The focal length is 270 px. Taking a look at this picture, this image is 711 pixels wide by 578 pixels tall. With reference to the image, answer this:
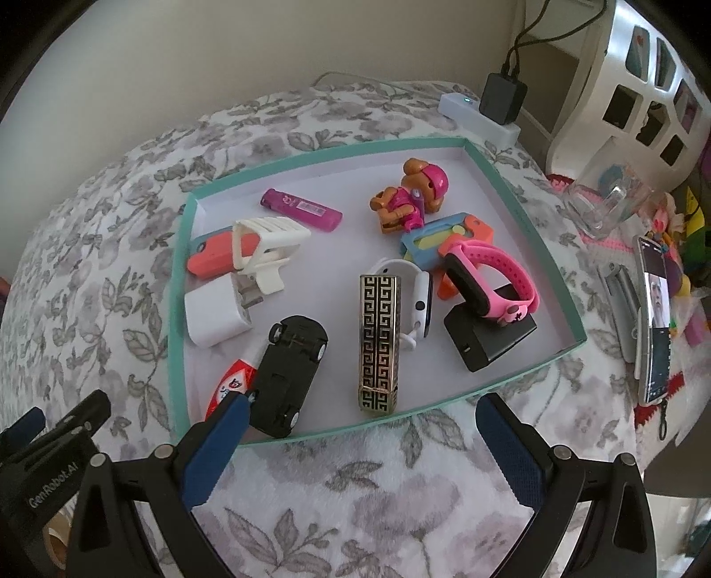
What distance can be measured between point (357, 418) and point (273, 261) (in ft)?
0.41

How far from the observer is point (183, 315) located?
182 mm

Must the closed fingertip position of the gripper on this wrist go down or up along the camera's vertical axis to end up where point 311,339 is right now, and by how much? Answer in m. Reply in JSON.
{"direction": "up", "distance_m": 0.021}

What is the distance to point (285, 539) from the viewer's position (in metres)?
0.14

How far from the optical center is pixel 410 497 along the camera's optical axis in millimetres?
147

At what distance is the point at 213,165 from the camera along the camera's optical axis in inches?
10.80

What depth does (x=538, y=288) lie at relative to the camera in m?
0.20

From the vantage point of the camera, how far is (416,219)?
0.632 ft

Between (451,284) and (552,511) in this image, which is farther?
(451,284)

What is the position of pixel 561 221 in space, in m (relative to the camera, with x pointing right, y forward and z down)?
(0.222, 0.229, -0.101)

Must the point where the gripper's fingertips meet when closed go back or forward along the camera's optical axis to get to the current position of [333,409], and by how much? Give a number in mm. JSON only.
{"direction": "forward", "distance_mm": 41}

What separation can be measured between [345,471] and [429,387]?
0.08 meters

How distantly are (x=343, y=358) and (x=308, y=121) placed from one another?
319 millimetres

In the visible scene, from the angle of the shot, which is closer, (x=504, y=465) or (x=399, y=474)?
(x=504, y=465)

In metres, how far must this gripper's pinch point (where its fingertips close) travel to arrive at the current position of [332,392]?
0.05

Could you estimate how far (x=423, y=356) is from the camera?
181 mm

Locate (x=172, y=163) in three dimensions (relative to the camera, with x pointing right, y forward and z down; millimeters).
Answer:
(-282, 292, -225)

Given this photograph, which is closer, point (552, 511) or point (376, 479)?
point (552, 511)

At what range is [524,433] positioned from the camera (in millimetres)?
72

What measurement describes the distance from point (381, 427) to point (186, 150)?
0.45m

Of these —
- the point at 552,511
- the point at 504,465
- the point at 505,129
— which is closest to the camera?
the point at 552,511

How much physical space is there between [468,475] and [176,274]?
263 mm

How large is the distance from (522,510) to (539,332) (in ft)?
0.46

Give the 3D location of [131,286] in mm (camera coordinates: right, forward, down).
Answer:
(-245, 216, -29)

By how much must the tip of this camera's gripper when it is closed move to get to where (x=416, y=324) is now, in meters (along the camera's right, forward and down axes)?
(0.032, 0.031, -0.030)

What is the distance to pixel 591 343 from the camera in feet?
0.58

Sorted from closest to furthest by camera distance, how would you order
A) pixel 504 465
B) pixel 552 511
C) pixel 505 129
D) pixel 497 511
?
pixel 552 511
pixel 504 465
pixel 497 511
pixel 505 129
